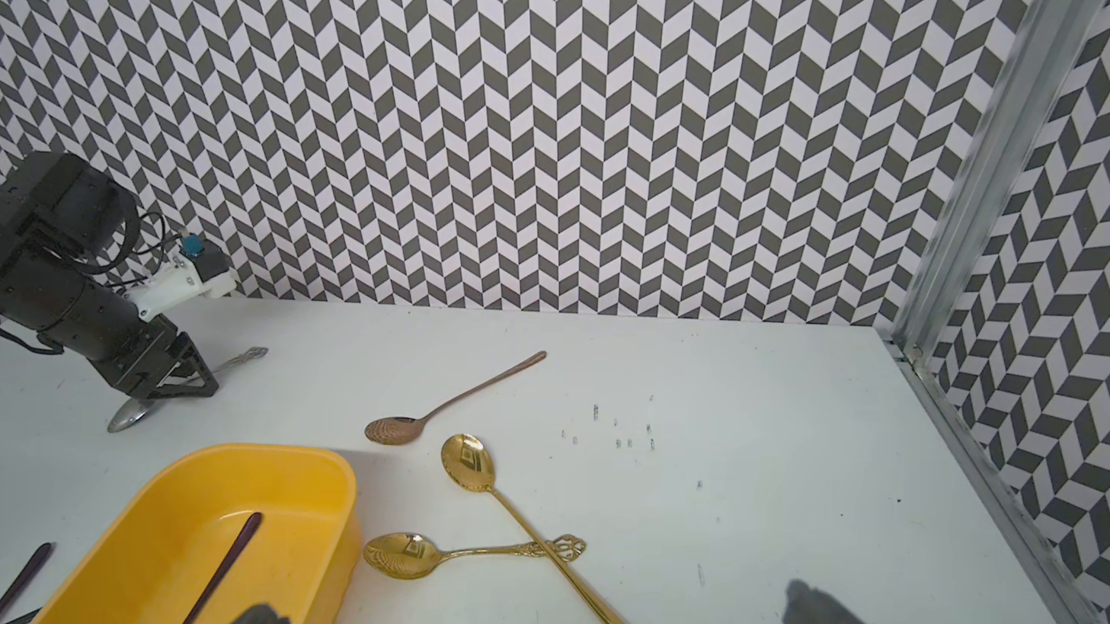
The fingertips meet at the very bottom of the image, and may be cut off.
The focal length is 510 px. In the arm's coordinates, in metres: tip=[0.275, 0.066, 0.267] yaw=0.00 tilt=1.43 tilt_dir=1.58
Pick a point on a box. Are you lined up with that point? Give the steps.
Box: at (178, 560)
Going straight down, the gripper lands: below the picture
Gap right in the picture ≈ -0.255 m
Gap up in the picture ≈ 0.172 m
Picture right, in the arm's axes = (cos(yaw), sin(yaw)) = (cos(0.00), sin(0.00)) = (1.000, 0.000)
Picture up, in the arm's axes = (-sin(yaw), cos(yaw)) = (0.000, 1.000)
Move = gap right × picture right + gap up × picture up = -0.255 × (1.000, 0.000) + 0.172 × (0.000, 1.000) = (-0.255, 0.172) m
Target = tip + move = (0.275, 0.066) + (-0.255, 0.172) = (0.020, 0.238) m
Length of the move = √((-0.255)² + 0.172²) = 0.308 m
Lined up (within 0.02 m)? 0.308 ≥ 0.02, so no
